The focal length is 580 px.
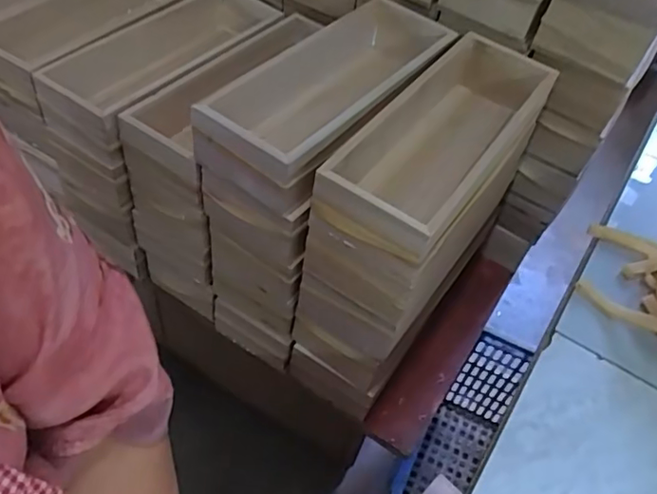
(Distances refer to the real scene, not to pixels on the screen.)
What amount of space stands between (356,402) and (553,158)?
1.164 feet

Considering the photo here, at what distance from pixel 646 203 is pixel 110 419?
74.7 centimetres

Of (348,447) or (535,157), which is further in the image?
(348,447)

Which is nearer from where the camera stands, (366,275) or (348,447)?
(366,275)

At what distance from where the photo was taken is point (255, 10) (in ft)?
2.366

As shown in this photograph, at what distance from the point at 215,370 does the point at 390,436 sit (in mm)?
433

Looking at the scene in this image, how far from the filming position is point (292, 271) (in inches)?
21.39

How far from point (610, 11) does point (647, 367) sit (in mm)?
326

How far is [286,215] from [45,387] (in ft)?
0.905

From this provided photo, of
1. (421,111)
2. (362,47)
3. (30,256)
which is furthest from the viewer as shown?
(362,47)

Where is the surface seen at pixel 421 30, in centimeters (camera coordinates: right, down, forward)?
(9.8, -22.8, 61.0)

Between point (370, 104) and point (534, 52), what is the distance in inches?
8.52

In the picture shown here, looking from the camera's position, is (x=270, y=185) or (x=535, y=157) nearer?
(x=270, y=185)

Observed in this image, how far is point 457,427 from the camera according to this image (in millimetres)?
1113

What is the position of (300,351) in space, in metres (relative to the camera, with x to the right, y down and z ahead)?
(-0.031, 0.114, 0.630)

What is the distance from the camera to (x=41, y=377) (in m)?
0.227

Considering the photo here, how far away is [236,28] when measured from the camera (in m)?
0.744

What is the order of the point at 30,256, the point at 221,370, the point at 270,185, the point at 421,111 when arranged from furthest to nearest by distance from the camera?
1. the point at 221,370
2. the point at 421,111
3. the point at 270,185
4. the point at 30,256

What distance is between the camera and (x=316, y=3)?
714 mm

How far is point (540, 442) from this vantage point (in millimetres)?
403

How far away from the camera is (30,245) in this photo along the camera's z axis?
0.684 feet

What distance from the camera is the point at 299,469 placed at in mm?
1013

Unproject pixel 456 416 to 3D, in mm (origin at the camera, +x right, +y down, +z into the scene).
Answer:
(249, 331, 1127)
